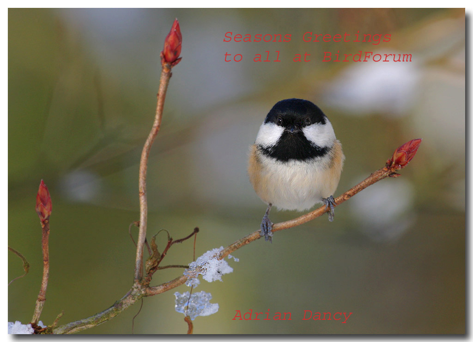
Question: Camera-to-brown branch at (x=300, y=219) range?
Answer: 325 millimetres

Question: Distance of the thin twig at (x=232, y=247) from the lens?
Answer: 319 millimetres

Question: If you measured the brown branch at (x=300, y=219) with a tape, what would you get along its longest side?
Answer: 167 millimetres

